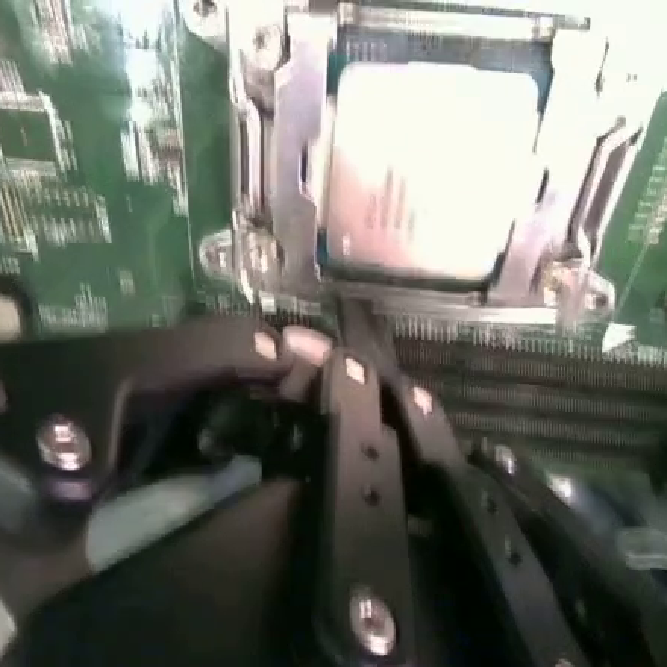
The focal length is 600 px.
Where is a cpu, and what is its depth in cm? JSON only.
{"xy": [432, 172], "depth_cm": 12.6}
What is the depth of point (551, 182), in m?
0.126
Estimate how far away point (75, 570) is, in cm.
6.8
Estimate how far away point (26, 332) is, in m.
0.176
